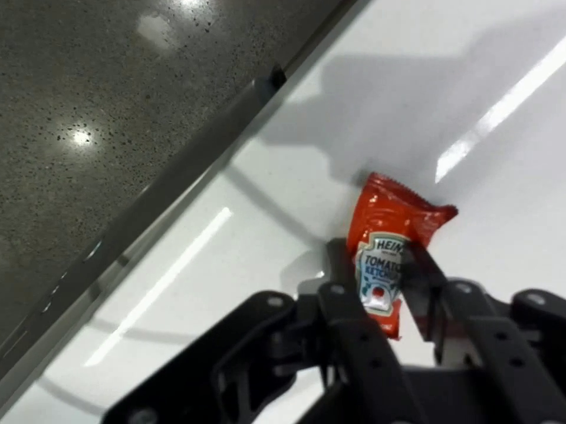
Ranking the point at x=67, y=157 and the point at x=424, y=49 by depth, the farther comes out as the point at x=67, y=157.
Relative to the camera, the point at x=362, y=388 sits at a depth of 3 in.
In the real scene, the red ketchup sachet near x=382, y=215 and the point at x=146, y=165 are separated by 38 in, point to point.
